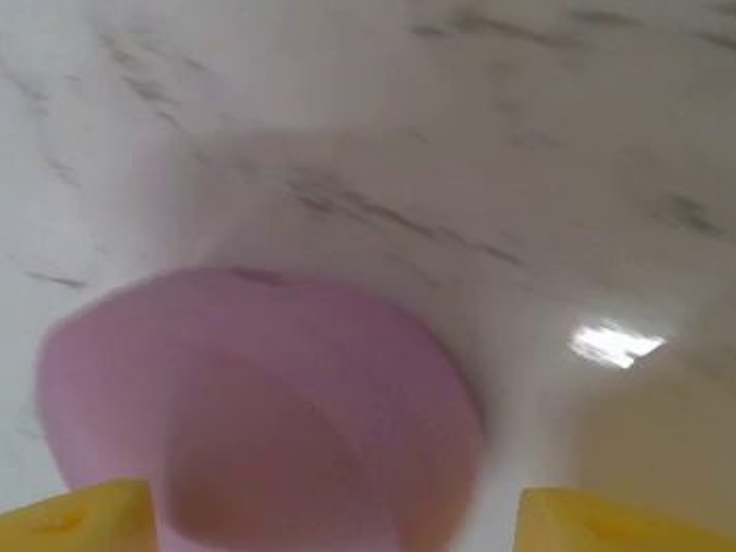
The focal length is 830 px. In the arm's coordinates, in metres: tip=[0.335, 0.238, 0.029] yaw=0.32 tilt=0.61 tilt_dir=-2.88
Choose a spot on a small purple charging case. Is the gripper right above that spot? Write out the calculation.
Small purple charging case: pixel (260, 442)
Spot straight below the gripper: (335, 520)
Gap right in the image ≈ -0.005 m
Gap up in the image ≈ 0.012 m
Image right, in the arm's axes = (cos(yaw), sin(yaw)) = (cos(0.32), sin(0.32)) = (0.949, 0.315)
Image up, in the arm's axes = (-sin(yaw), cos(yaw)) = (-0.315, 0.949)
Move = gap right * image right + gap up * image up = -0.005 * (0.949, 0.315) + 0.012 * (-0.315, 0.949) = (-0.009, 0.010) m
Goal = tip + move = (0.335, 0.238) + (-0.009, 0.010) = (0.326, 0.248) m
Distance to move = sqrt((-0.009)^2 + 0.010^2) = 0.013 m
Lined up (within 0.02 m)? 0.013 < 0.02, so yes
